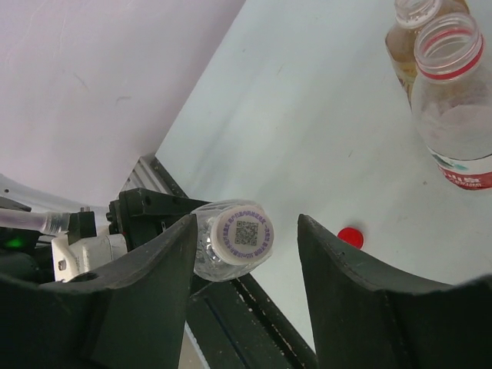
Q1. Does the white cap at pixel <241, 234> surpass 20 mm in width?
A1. Yes.

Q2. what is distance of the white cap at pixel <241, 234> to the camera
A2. 14.9 cm.

